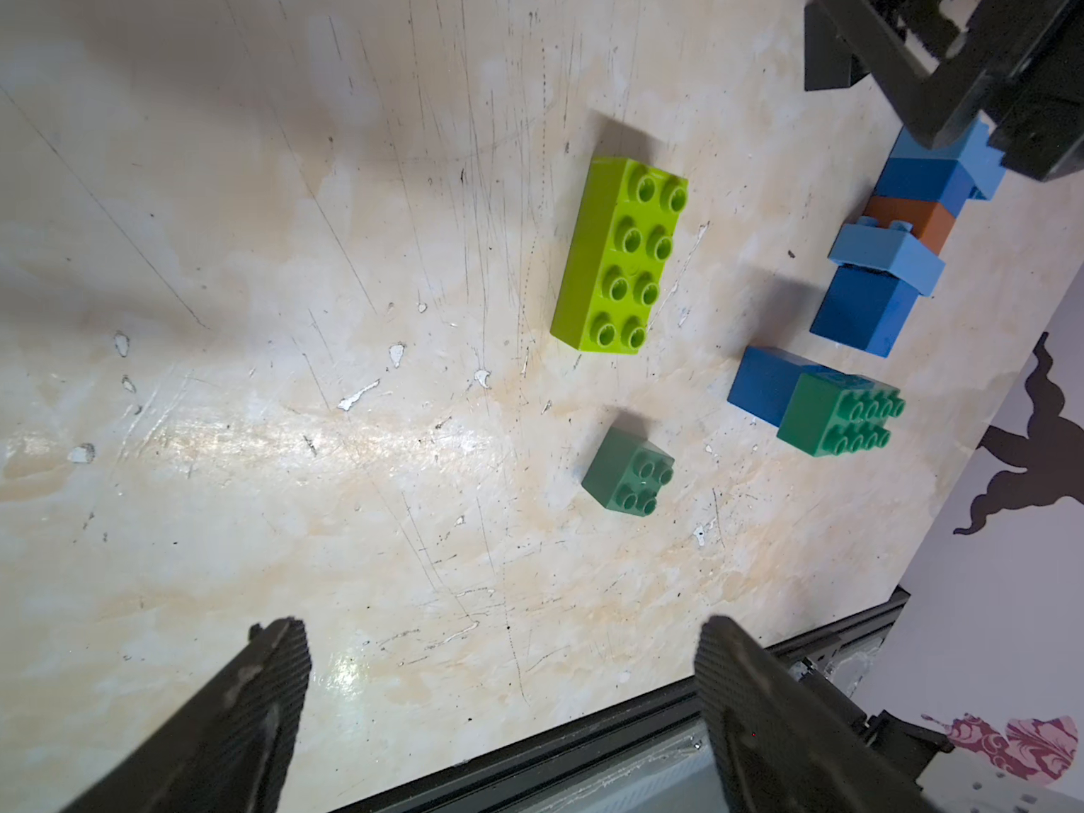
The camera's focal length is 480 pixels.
- the lime brick at pixel [620, 258] aperture needed: 0.036 meters
- the small dark green square aperture needed: 0.036 meters
- d(the lime brick at pixel [620, 258], the small dark green square at pixel [627, 471]): 0.094 meters
- farthest of the dark green oblong brick at pixel [842, 412] and the lime brick at pixel [620, 258]: the dark green oblong brick
- the small dark green square z-depth: 0.217 meters
